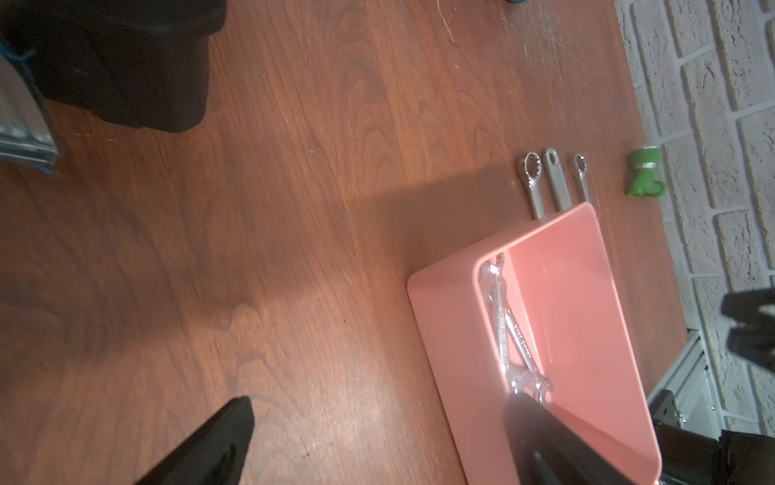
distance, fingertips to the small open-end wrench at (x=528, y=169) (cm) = 32
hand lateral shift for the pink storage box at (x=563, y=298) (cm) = right 18
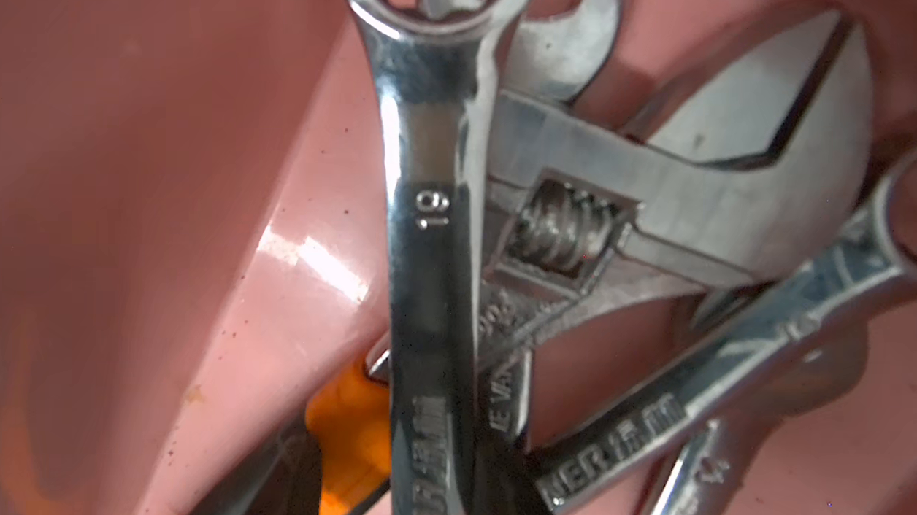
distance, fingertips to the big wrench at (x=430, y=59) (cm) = 7
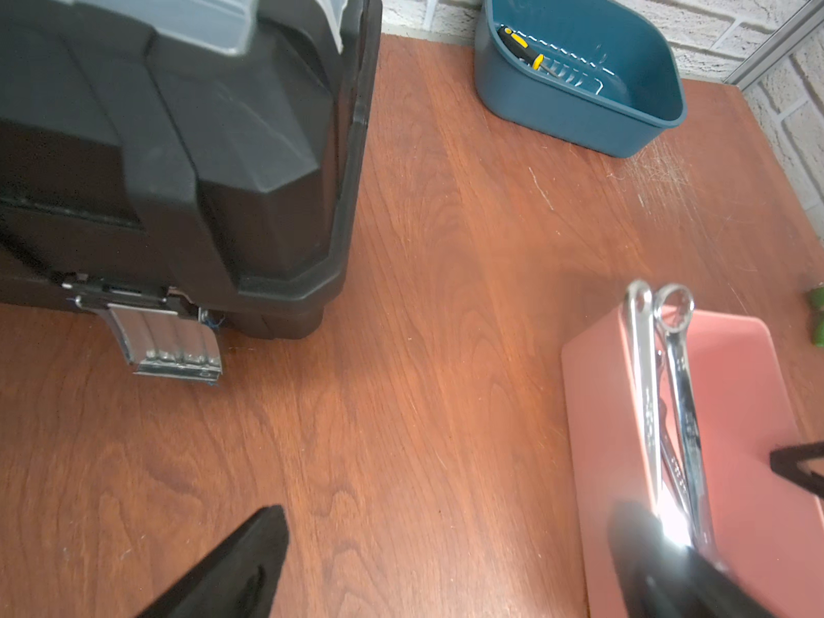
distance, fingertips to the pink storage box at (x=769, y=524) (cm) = 31
